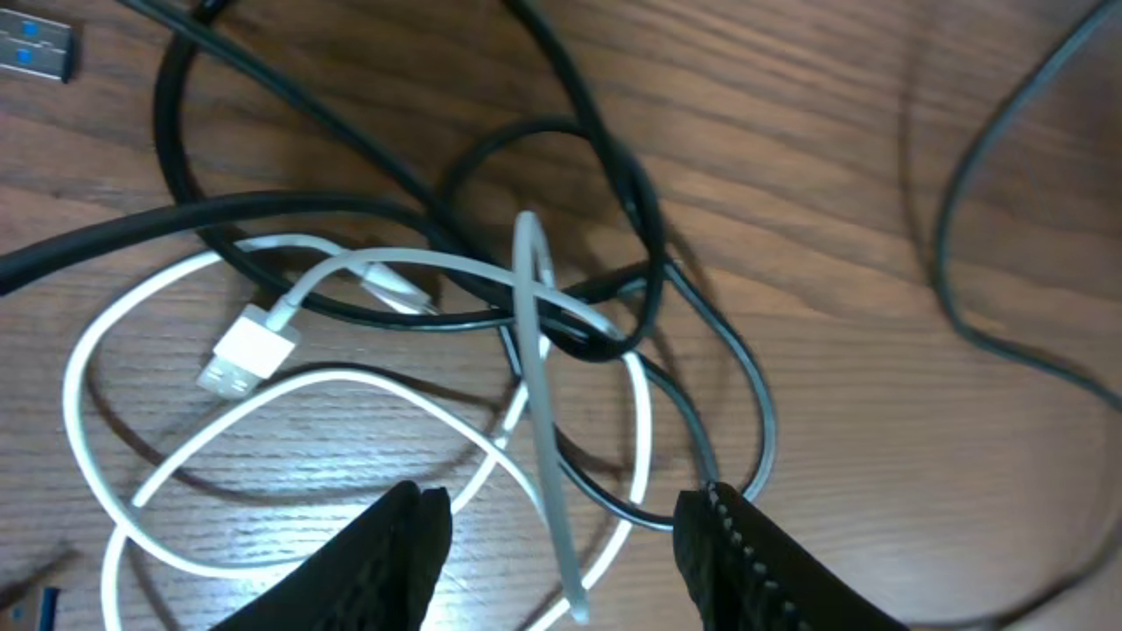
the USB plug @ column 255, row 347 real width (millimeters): 14
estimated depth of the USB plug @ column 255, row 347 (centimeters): 13.4
